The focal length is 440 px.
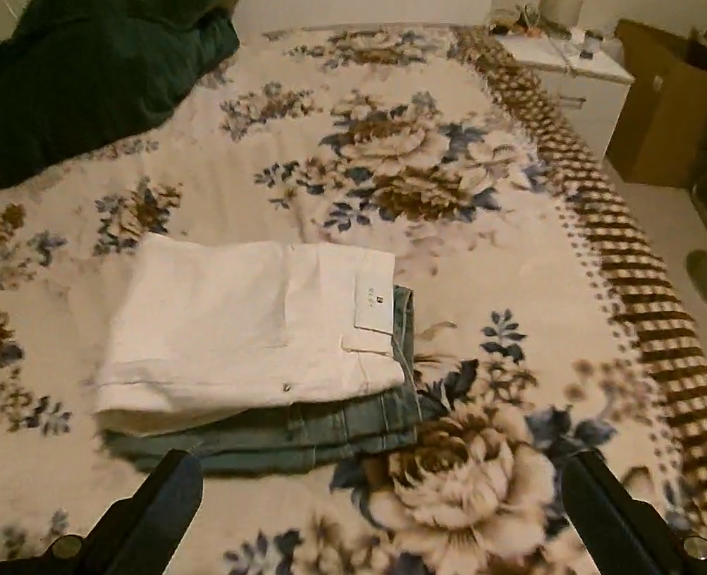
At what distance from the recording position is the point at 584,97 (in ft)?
4.00

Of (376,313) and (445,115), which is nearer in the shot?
(376,313)

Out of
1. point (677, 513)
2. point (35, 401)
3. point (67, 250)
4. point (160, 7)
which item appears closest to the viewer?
point (677, 513)

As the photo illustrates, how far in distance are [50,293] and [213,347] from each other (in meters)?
0.43

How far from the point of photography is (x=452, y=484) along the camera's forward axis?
0.39 metres

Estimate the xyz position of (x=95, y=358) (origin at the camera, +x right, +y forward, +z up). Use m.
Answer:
(-0.351, 0.505, -0.087)

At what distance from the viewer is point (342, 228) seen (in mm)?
628

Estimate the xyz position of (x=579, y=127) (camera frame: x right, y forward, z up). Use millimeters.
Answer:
(793, 1319, 592)

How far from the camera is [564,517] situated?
1.188 ft

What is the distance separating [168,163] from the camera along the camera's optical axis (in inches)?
30.64

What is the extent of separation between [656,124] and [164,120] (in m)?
1.63

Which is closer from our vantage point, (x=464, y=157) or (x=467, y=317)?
(x=467, y=317)

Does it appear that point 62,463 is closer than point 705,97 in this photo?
Yes

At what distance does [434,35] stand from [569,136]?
2.050ft

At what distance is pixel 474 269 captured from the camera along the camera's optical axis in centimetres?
56.5

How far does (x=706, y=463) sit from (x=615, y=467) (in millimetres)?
146

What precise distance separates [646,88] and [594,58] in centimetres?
26.2

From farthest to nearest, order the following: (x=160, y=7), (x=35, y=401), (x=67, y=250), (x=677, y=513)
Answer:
(x=160, y=7) > (x=67, y=250) > (x=35, y=401) > (x=677, y=513)

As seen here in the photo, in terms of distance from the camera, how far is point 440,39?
44.21 inches

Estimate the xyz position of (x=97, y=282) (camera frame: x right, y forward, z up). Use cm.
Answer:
(-39.9, 59.0, 1.6)

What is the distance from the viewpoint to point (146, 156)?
801 millimetres

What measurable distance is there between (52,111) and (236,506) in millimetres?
957

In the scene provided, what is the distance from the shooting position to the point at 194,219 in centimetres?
66.8
